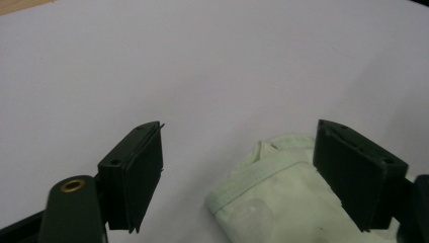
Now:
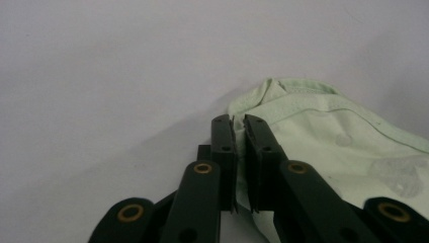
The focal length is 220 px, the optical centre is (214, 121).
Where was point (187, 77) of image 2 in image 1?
[196, 153]
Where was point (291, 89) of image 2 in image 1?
[285, 145]
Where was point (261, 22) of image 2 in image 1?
[253, 88]
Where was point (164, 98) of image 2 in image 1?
[180, 175]
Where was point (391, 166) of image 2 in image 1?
hidden
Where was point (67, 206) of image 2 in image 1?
out of view
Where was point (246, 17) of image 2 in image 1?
[240, 87]
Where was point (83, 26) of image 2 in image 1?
[118, 130]
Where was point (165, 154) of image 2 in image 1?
[185, 222]
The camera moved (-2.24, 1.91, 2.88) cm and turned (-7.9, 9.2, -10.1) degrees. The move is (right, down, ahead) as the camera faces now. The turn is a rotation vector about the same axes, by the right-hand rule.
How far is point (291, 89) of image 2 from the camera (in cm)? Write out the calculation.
In image 1: (285, 145)
Lens distortion: small
Corrected for the turn = (285, 145) rotated by (7.9, -9.2, 10.1) degrees = (245, 123)
Parallax in x = 245 - 291 = -46 px
Pixels from centre = 245 - 214 = 31 px
Depth = (focal length * move right - pixels from centre * move ahead) / parallax = (220 * (-2.24) - 31 * 2.88) / (-46) = (-492.8 - 89.28) / (-46) = -582.08 / (-46) = 12.7 cm
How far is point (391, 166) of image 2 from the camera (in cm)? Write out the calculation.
In image 1: hidden, so can't triangulate
Estimated depth ≈ 9.9 cm
